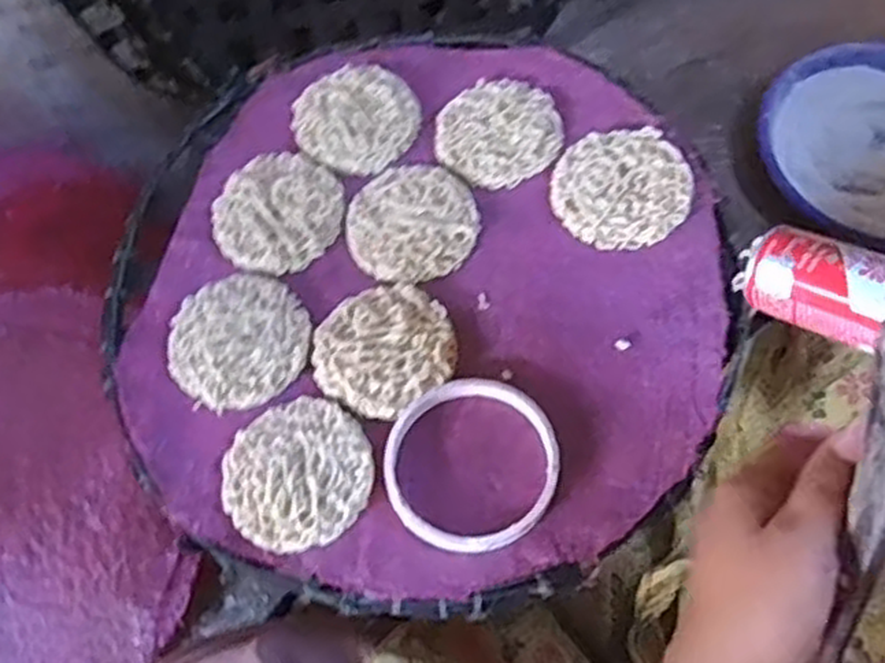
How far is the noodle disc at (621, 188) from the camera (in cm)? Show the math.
Endpoints: (550, 188), (694, 188)
Actual size ≈ 8.5 cm
Size in the image = 694 − 550 = 144 px
Focal length ≈ 850 px
Depth = focal length × actual size ÷ size in the image = 850 × 8.5 ÷ 144 = 50.2 cm
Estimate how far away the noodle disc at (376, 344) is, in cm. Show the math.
Endpoints: (311, 355), (458, 355)
Actual size ≈ 8.1 cm
Size in the image = 458 − 311 = 147 px
Depth = focal length × actual size ÷ size in the image = 850 × 8.1 ÷ 147 = 46.8 cm
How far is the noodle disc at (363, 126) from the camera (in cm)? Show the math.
Endpoints: (291, 121), (422, 121)
Actual size ≈ 8.2 cm
Size in the image = 422 − 291 = 131 px
Depth = focal length × actual size ÷ size in the image = 850 × 8.2 ÷ 131 = 53.2 cm
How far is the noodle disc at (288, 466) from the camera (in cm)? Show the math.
Endpoints: (300, 396), (299, 552)
Actual size ≈ 8.0 cm
Size in the image = √((300 − 299)² + (552 − 396)²) = 156 px
Depth = focal length × actual size ÷ size in the image = 850 × 8.0 ÷ 156 = 43.6 cm
